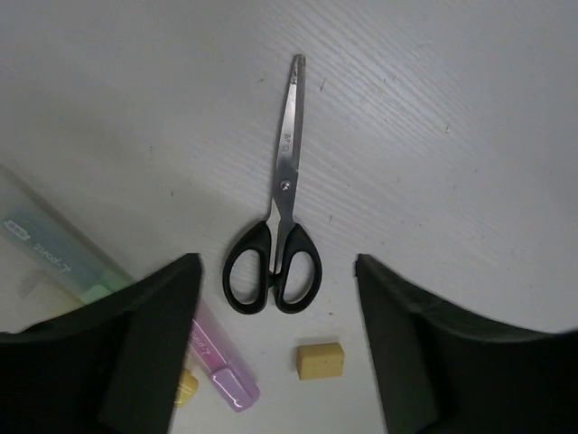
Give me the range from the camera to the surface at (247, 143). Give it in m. 0.199 m
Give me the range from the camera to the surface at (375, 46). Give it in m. 0.196 m
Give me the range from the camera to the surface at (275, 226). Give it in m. 0.219 m
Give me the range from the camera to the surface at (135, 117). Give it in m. 0.182 m
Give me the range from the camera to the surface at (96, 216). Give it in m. 0.195 m
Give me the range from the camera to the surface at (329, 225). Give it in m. 0.228 m
